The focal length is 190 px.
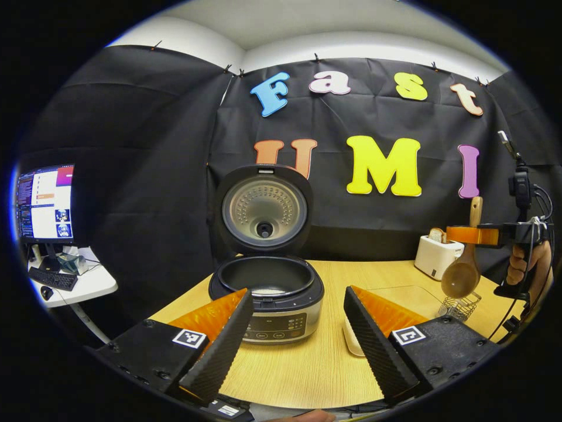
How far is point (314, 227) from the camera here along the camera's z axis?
0.78 m

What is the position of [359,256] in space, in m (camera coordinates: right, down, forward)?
(0.342, 0.227, 0.738)

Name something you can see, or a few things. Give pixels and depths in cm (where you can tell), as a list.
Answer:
- toaster [436, 255]: 47.3 cm
- wire chopstick holder [460, 306]
- wooden spoon [462, 272]
- rice cooker [266, 293]
- table [301, 363]

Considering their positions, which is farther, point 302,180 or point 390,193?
point 390,193

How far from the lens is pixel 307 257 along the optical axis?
0.81 m

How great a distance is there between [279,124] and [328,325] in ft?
3.11

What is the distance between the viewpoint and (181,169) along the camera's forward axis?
81.2 centimetres

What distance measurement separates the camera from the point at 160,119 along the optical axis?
0.67 m

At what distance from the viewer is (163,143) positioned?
71.8cm

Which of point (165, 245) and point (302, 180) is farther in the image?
point (165, 245)

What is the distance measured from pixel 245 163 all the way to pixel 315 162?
343 millimetres

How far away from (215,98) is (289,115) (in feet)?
1.67

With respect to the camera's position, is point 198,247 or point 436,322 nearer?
point 436,322

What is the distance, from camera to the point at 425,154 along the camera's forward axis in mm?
573

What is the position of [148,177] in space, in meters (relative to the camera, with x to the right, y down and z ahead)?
(-0.617, -0.176, 0.686)

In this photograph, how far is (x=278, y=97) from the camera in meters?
0.84

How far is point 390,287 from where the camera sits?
47.4 centimetres

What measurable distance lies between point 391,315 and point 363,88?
101.8cm
